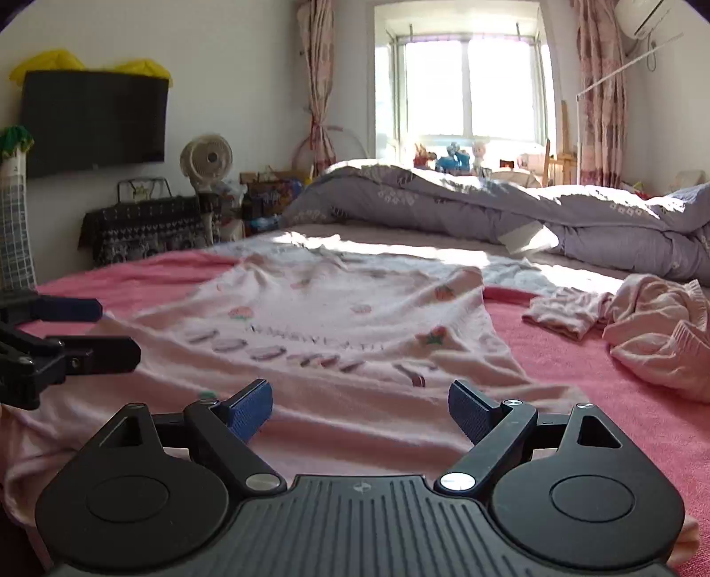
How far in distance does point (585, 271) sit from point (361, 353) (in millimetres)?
680

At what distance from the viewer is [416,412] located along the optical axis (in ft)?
0.544

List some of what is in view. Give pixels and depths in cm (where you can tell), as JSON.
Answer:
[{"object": "grey quilt", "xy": [488, 209], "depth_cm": 90.3}, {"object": "dark TV", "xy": [93, 120]}, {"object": "fan", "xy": [207, 160], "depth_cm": 138.7}]

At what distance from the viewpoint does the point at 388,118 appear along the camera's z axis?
2686 millimetres

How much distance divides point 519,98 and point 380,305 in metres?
3.093

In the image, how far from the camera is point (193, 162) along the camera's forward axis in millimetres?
1340

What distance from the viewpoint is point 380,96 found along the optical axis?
2386mm

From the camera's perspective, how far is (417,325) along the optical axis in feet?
1.039

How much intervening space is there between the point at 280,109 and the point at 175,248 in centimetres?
162.6

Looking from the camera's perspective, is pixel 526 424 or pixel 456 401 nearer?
pixel 526 424

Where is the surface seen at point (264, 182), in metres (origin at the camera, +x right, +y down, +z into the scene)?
(-0.651, -0.825, 2.051)

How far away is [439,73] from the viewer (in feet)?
8.584

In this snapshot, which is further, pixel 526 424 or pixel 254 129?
pixel 254 129

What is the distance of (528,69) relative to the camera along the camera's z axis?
7.219 feet

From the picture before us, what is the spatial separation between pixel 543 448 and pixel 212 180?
1720 millimetres

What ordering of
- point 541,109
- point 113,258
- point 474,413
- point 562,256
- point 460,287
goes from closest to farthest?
point 474,413, point 460,287, point 562,256, point 113,258, point 541,109

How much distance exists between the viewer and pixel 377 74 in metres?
2.278

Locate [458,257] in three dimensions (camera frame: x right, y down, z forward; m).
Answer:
(0.211, -0.107, 0.704)
